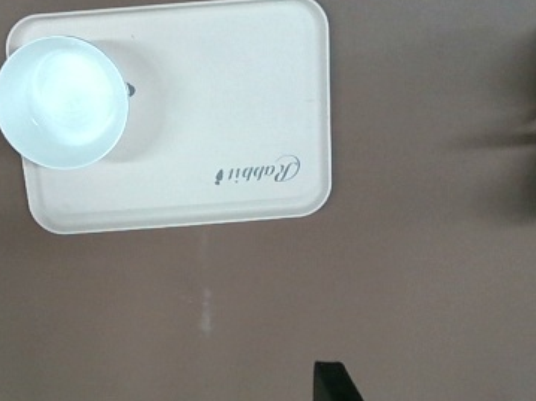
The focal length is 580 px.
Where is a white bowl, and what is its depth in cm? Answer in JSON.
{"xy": [58, 103], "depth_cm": 55.3}
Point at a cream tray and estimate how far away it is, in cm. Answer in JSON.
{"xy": [208, 106], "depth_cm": 57.1}
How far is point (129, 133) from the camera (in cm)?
57.7
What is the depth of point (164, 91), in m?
0.567
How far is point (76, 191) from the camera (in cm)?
59.1
